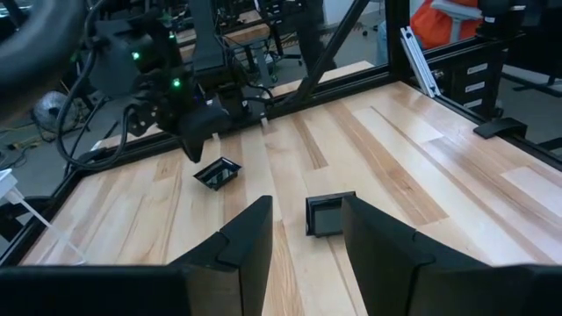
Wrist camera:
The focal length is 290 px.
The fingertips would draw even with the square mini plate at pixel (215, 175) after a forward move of 33.5 centimeters.
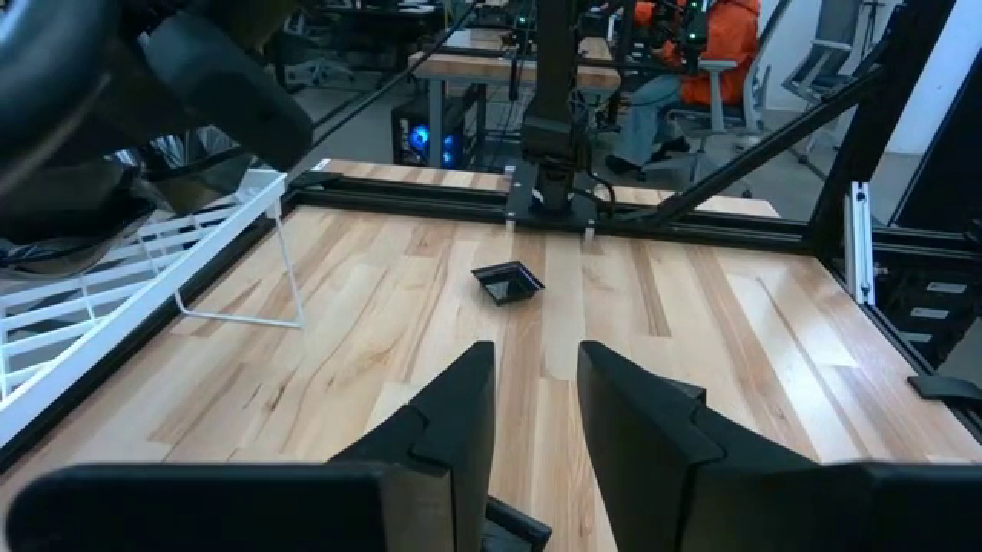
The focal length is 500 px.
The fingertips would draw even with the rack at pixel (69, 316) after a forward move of 14.7 centimeters.
